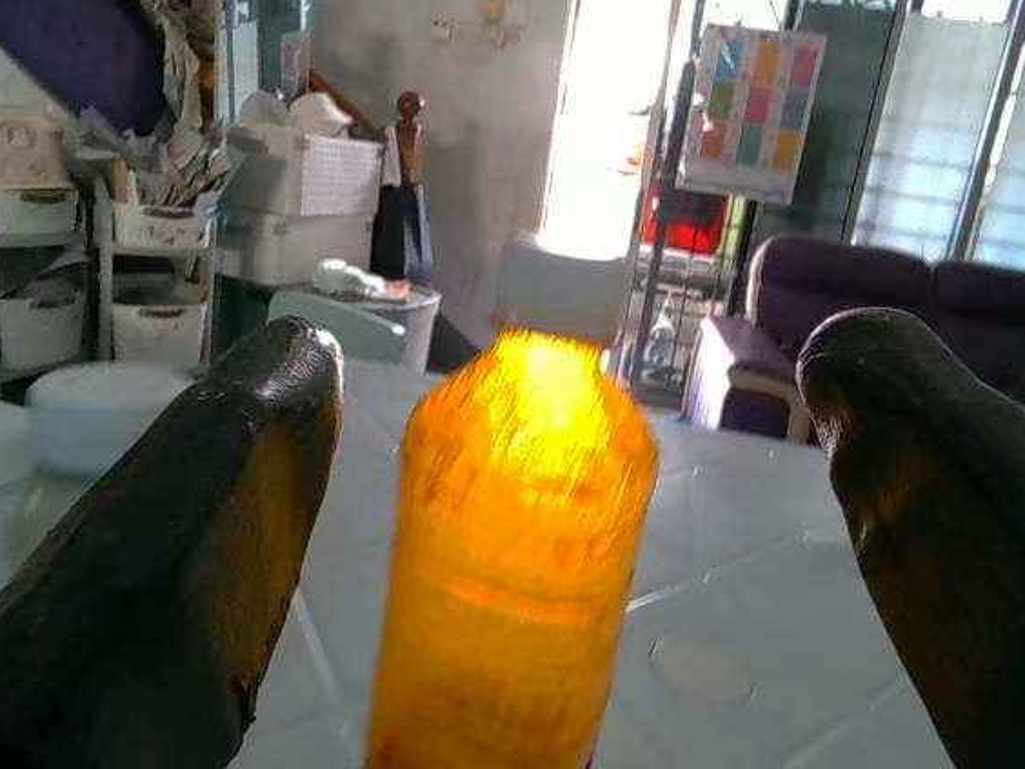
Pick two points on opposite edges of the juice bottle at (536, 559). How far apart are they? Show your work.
Real size ≈ 4.6 cm
Edges: (394, 543), (634, 571)
Apparent size = sqrt((634 - 394)^2 + (571 - 543)^2) = 242 px
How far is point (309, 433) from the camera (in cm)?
7.9
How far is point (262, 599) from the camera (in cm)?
7.1
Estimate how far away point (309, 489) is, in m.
0.083
